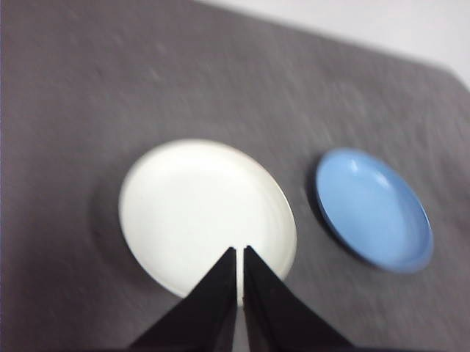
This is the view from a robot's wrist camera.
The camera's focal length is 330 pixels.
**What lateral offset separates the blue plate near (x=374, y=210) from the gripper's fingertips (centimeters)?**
20.5 right

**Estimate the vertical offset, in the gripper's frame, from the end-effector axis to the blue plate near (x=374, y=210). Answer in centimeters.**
15.7 down

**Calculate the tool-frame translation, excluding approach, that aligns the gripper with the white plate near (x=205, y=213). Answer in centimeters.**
4.2 left / 10.7 down

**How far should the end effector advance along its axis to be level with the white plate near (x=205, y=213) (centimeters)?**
24.7

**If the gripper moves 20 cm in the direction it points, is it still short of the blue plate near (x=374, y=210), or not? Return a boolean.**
True

